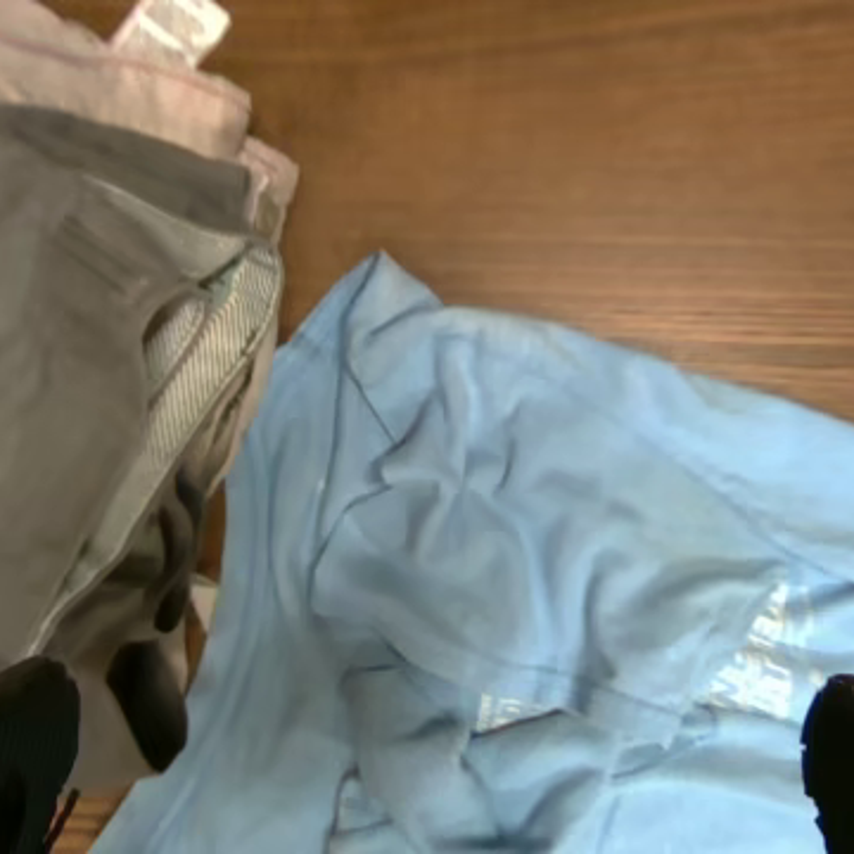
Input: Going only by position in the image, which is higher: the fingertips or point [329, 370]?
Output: point [329, 370]
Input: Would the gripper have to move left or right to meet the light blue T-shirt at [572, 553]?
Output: right
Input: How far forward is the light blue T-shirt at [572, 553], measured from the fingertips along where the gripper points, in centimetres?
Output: 20.4
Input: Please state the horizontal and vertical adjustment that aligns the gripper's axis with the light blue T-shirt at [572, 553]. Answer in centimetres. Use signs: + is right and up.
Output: [5.5, -12.2]
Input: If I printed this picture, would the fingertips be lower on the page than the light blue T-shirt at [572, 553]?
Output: yes
